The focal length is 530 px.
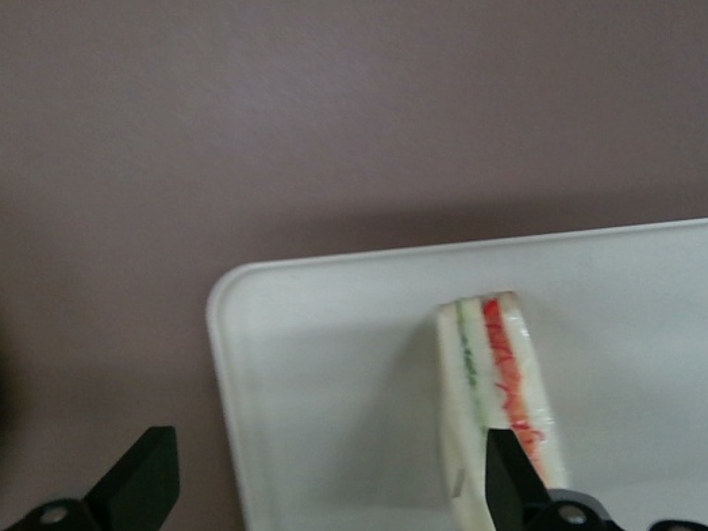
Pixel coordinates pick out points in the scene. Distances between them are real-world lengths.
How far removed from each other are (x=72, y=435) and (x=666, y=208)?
39.9 cm

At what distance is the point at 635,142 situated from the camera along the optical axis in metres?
0.294

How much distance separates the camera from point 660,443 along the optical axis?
1.097 ft

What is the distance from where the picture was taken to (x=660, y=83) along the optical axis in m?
0.286

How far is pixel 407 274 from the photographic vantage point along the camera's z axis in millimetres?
315

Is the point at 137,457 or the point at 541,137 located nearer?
the point at 137,457

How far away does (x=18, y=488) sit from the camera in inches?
14.09

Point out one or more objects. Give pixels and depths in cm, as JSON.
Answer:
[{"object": "tray", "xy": [331, 381], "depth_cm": 33.3}]

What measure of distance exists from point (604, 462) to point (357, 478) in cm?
16.5

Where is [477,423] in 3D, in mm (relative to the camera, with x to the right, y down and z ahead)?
(65, 83, 271)

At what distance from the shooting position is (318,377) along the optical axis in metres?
0.332

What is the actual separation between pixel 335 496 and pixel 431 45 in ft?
0.949

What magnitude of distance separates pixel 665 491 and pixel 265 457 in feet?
0.883

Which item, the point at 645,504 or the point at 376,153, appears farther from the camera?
the point at 645,504

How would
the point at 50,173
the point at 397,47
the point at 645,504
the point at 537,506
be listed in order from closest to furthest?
1. the point at 537,506
2. the point at 397,47
3. the point at 50,173
4. the point at 645,504

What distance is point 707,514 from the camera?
0.345 meters

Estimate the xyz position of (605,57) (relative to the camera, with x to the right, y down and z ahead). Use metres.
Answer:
(0.140, -0.116, 0.284)

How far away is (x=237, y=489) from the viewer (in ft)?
1.164
